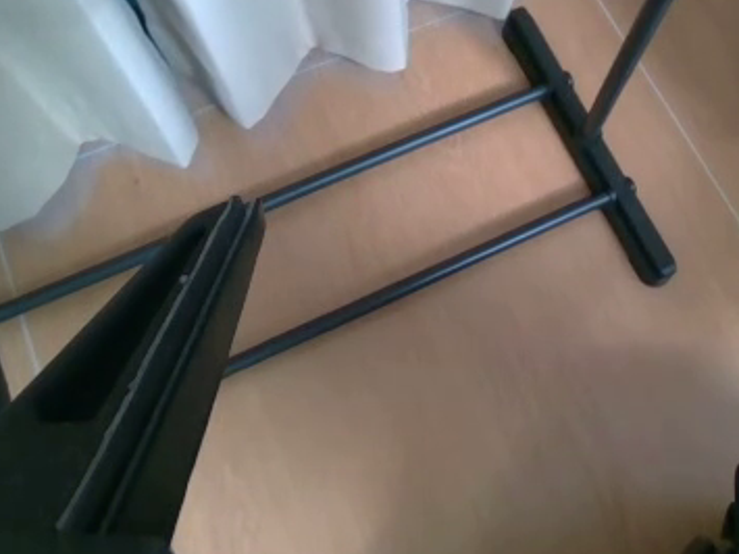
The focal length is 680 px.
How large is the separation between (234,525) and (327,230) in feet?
1.115

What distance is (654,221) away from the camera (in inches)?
31.91

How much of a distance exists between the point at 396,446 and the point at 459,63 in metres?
0.492

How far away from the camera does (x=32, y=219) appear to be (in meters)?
0.854

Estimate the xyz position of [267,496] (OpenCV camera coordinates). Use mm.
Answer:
(-105, 231, 752)

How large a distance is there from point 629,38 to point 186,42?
426 mm

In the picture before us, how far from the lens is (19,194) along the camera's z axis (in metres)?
0.791

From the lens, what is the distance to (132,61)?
2.148ft

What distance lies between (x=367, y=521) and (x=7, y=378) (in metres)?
0.428

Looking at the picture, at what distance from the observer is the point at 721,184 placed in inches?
32.15

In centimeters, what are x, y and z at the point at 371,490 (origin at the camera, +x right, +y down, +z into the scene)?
(0.4, 22.7, 74.8)

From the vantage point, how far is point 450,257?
813 mm

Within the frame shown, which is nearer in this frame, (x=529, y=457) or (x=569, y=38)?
(x=529, y=457)

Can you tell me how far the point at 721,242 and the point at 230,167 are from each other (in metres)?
0.613

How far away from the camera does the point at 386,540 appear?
2.395 feet

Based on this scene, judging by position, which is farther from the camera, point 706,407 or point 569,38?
point 569,38

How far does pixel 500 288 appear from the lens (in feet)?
2.629

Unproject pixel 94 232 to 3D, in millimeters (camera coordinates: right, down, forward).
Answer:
(-320, -54, 847)

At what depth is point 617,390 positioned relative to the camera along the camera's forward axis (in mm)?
760

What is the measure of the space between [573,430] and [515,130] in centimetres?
37.7
